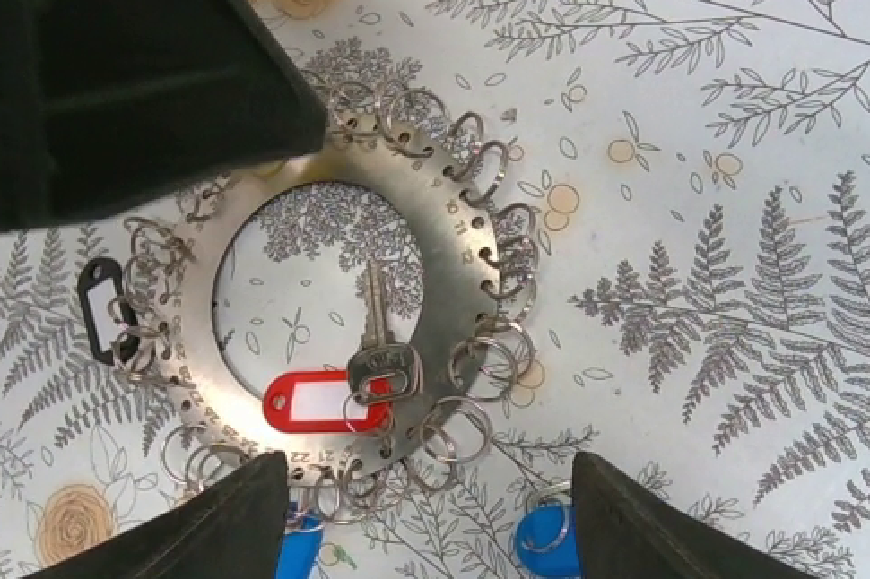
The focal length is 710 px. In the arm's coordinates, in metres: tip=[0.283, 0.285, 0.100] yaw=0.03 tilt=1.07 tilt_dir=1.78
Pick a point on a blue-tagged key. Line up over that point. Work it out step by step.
Blue-tagged key: at (546, 536)
Where the gripper would land: (513, 481)
Error right in the image ≈ 0.011 m
Error up in the image ≈ -0.017 m
Image right, in the arm's axes = (cos(yaw), sin(yaw)) = (cos(0.03), sin(0.03)) = (1.000, 0.030)
Image up, in the arm's axes = (-sin(yaw), cos(yaw)) = (-0.030, 1.000)
Move = error right · image right + error up · image up = 0.011 · (1.000, 0.030) + (-0.017) · (-0.030, 1.000) = (0.012, -0.017) m
Goal = tip + move = (0.283, 0.285) + (0.012, -0.017) = (0.295, 0.268) m
Length of the move = √(0.012² + (-0.017)²) = 0.021 m
Lined up before moving (within 0.02 m)? 0.021 ≥ 0.02, so no
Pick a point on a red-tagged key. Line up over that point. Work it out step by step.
Red-tagged key: at (307, 402)
Where the gripper would land: (513, 481)
Error right in the image ≈ -0.073 m
Error up in the image ≈ 0.028 m
Image right, in the arm's axes = (cos(yaw), sin(yaw)) = (cos(0.03), sin(0.03)) = (1.000, 0.030)
Image up, in the arm's axes = (-sin(yaw), cos(yaw)) = (-0.030, 1.000)
Move = error right · image right + error up · image up = -0.073 · (1.000, 0.030) + 0.028 · (-0.030, 1.000) = (-0.074, 0.026) m
Goal = tip + move = (0.283, 0.285) + (-0.074, 0.026) = (0.209, 0.311) m
Length of the move = √((-0.074)² + 0.026²) = 0.078 m
Lined up before moving (within 0.02 m)? 0.078 ≥ 0.02, so no
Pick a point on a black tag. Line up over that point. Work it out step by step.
Black tag: at (99, 282)
Where the gripper would land: (513, 481)
Error right in the image ≈ -0.173 m
Error up in the image ≈ 0.083 m
Image right, in the arm's axes = (cos(yaw), sin(yaw)) = (cos(0.03), sin(0.03)) = (1.000, 0.030)
Image up, in the arm's axes = (-sin(yaw), cos(yaw)) = (-0.030, 1.000)
Move = error right · image right + error up · image up = -0.173 · (1.000, 0.030) + 0.083 · (-0.030, 1.000) = (-0.175, 0.078) m
Goal = tip + move = (0.283, 0.285) + (-0.175, 0.078) = (0.108, 0.363) m
Length of the move = √((-0.175)² + 0.078²) = 0.192 m
Lined up before moving (within 0.02 m)? 0.192 ≥ 0.02, so no
